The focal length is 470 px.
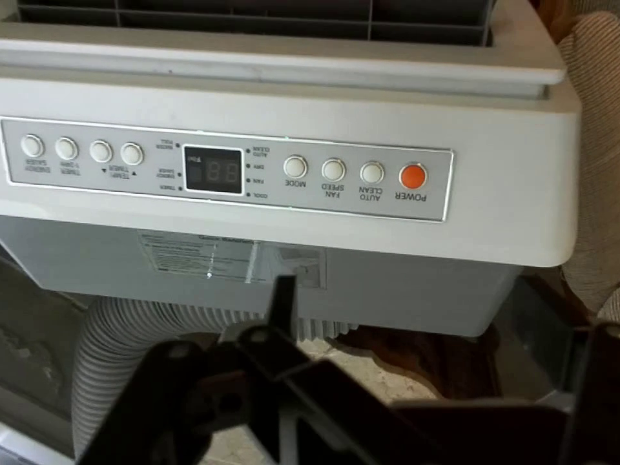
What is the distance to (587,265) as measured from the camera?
582mm

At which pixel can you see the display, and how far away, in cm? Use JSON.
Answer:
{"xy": [212, 171], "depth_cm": 32.5}

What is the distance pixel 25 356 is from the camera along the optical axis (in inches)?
51.31

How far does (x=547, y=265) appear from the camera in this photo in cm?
31.9

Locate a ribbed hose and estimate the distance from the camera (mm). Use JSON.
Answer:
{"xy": [117, 355], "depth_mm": 765}

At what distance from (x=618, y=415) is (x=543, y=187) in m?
0.244

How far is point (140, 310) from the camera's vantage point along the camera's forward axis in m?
0.703

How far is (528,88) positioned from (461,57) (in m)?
0.046

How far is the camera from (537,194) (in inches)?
11.85

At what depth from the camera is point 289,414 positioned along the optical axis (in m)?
0.097

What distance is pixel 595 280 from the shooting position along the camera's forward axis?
59.5cm

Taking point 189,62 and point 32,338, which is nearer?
point 189,62

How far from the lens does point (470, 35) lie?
0.331 metres

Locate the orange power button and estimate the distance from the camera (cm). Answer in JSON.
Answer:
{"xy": [413, 177], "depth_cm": 30.7}

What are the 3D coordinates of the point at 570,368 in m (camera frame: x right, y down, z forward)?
(0.072, 0.037, 0.129)

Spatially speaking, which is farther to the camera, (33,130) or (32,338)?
(32,338)

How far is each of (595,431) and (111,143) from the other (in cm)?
32.4

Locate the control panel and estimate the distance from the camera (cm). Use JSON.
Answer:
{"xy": [349, 203], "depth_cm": 32.0}

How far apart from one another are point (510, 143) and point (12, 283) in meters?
1.444

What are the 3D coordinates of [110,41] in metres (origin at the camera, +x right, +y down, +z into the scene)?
(-0.133, -0.128, 0.319)

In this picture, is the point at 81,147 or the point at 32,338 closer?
the point at 81,147
